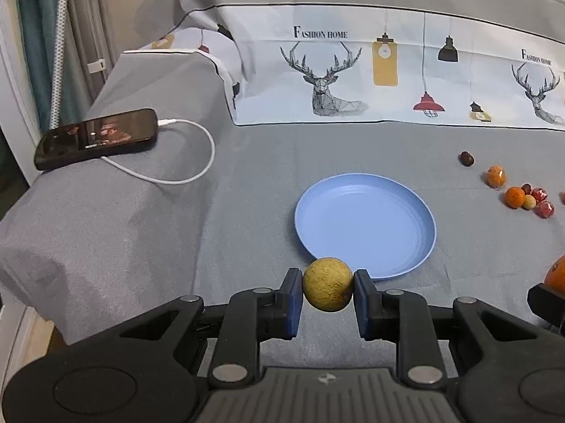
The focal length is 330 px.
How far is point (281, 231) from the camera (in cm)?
46.0
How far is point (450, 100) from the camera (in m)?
0.753
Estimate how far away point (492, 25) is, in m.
0.702
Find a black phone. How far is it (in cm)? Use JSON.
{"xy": [96, 138], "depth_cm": 31.1}
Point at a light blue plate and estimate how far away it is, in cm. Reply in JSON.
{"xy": [365, 227], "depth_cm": 47.0}
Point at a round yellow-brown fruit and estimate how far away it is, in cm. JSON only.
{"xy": [327, 283], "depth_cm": 12.9}
